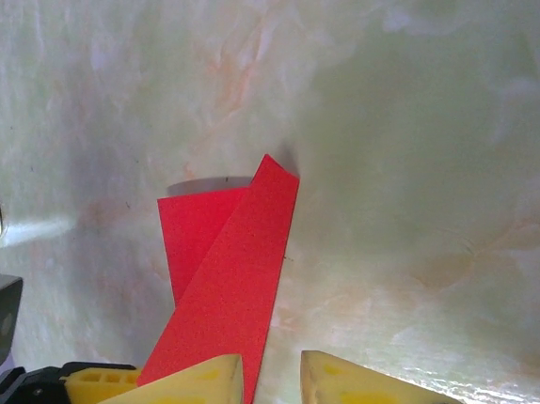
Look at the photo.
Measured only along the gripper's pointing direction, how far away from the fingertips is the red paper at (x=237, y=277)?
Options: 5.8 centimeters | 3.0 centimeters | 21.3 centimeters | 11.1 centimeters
5.8 centimeters
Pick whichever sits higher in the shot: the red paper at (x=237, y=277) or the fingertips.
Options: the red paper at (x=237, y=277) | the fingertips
the red paper at (x=237, y=277)
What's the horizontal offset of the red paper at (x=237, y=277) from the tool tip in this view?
1.3 centimeters to the left
